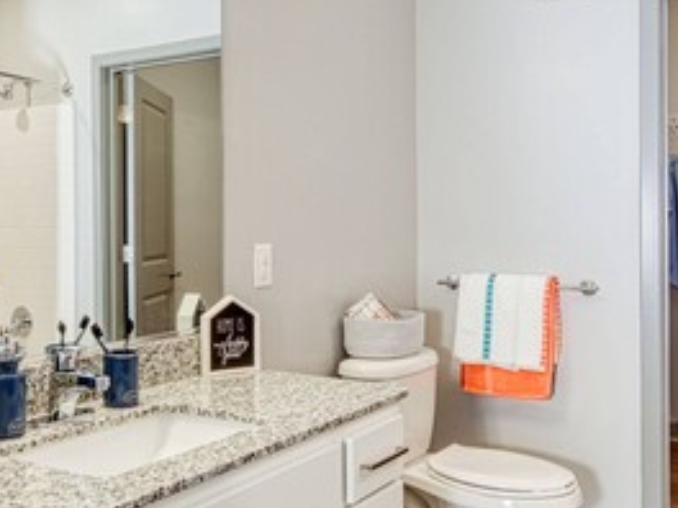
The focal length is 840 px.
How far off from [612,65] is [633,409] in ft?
3.75

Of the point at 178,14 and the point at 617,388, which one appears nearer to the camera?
the point at 178,14

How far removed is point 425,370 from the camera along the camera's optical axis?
2722mm

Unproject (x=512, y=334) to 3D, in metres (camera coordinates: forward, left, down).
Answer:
(2.82, -0.58, 0.27)

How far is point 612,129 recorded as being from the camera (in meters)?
2.76

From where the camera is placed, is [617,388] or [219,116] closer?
[219,116]

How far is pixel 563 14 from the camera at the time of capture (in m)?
2.84

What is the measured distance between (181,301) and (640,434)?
1605 mm

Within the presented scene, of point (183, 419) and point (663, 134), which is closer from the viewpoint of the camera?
point (183, 419)

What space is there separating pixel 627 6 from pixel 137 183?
1734mm

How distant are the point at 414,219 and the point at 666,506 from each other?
4.29 ft

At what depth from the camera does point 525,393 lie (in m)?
2.81

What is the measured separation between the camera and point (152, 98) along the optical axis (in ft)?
6.64

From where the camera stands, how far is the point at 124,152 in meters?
1.98

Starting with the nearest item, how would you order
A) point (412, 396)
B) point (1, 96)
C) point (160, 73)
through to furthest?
point (1, 96)
point (160, 73)
point (412, 396)

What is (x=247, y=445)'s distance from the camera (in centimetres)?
151

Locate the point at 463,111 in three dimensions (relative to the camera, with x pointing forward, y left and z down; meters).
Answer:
(3.06, -0.46, -0.53)

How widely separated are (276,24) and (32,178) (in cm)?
94

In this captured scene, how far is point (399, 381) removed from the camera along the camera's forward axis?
8.57 feet

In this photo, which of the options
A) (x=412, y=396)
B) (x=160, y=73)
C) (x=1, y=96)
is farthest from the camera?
(x=412, y=396)

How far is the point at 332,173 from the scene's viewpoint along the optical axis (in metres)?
2.67

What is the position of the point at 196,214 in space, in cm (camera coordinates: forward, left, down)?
(215, 36, -10)

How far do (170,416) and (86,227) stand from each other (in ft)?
1.52
